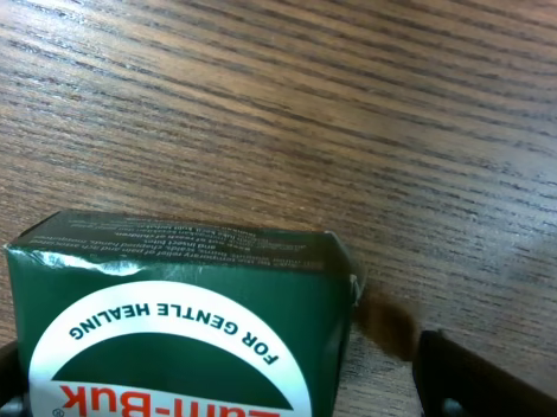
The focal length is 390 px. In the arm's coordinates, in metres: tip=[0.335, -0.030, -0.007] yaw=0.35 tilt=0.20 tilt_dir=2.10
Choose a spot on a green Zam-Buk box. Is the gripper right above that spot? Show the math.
Green Zam-Buk box: at (181, 315)
Spot straight below the gripper: (234, 349)
Offset right in the image: about -0.010 m
Offset up in the image: about 0.020 m
Image right, in the arm's axes = (cos(yaw), sin(yaw)) = (cos(0.35), sin(0.35)) = (0.939, 0.343)
Image up, in the arm's axes = (-sin(yaw), cos(yaw)) = (-0.343, 0.939)
Move = offset right * image right + offset up * image up = -0.010 * (0.939, 0.343) + 0.020 * (-0.343, 0.939) = (-0.016, 0.015) m
New position = tip + move = (0.335, -0.030) + (-0.016, 0.015) = (0.319, -0.015) m
Distance to move = sqrt((-0.016)^2 + 0.015^2) = 0.022 m
Lined up (within 0.02 m)? 0.022 >= 0.02, so no
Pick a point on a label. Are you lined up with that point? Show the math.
Label: at (142, 307)
Spot straight below the gripper: (234, 349)
Offset right in the image: about -0.017 m
Offset up in the image: about 0.020 m
Image right, in the arm's axes = (cos(yaw), sin(yaw)) = (cos(0.35), sin(0.35)) = (0.939, 0.343)
Image up, in the arm's axes = (-sin(yaw), cos(yaw)) = (-0.343, 0.939)
Move = offset right * image right + offset up * image up = -0.017 * (0.939, 0.343) + 0.020 * (-0.343, 0.939) = (-0.023, 0.013) m
New position = tip + move = (0.335, -0.030) + (-0.023, 0.013) = (0.312, -0.017) m
Distance to move = sqrt((-0.023)^2 + 0.013^2) = 0.026 m
Lined up (within 0.02 m)? 0.026 >= 0.02, so no
